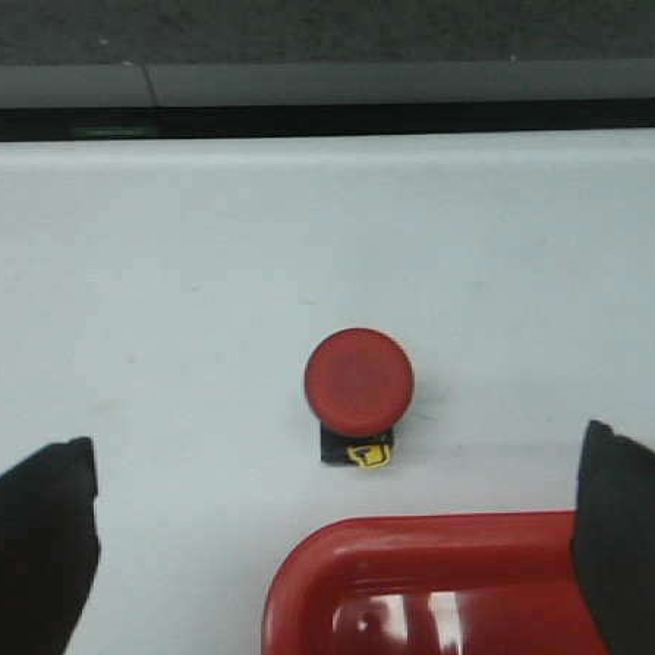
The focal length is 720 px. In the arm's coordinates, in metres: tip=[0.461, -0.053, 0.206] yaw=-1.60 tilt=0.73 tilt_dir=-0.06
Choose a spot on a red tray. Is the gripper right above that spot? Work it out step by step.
Red tray: pixel (305, 588)
Spot straight below the gripper: (303, 570)
Error right in the image ≈ 0.001 m
Error up in the image ≈ -0.006 m
Image right, in the arm's axes = (cos(yaw), sin(yaw)) = (cos(-1.60), sin(-1.60)) = (-0.029, -1.000)
Image up, in the arm's axes = (-sin(yaw), cos(yaw)) = (1.000, -0.029)
Move = error right × image right + error up × image up = 0.001 × (-0.029, -1.000) + (-0.006) × (1.000, -0.029) = (-0.006, -0.001) m
Target = tip + move = (0.461, -0.053) + (-0.006, -0.001) = (0.455, -0.054) m
Length of the move = √((-0.006)² + (-0.001)²) = 0.006 m
Lined up (within 0.02 m)? 0.006 < 0.02, so yes
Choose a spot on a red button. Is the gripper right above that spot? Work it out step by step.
Red button: pixel (361, 381)
Spot straight below the gripper: (303, 570)
Error right in the image ≈ 0.015 m
Error up in the image ≈ 0.056 m
Image right, in the arm's axes = (cos(yaw), sin(yaw)) = (cos(-1.60), sin(-1.60)) = (-0.029, -1.000)
Image up, in the arm's axes = (-sin(yaw), cos(yaw)) = (1.000, -0.029)
Move = error right × image right + error up × image up = 0.015 × (-0.029, -1.000) + 0.056 × (1.000, -0.029) = (0.056, -0.017) m
Target = tip + move = (0.461, -0.053) + (0.056, -0.017) = (0.517, -0.070) m
Length of the move = √(0.056² + (-0.017)²) = 0.059 m
Lined up (within 0.02 m)? 0.059 ≥ 0.02, so no
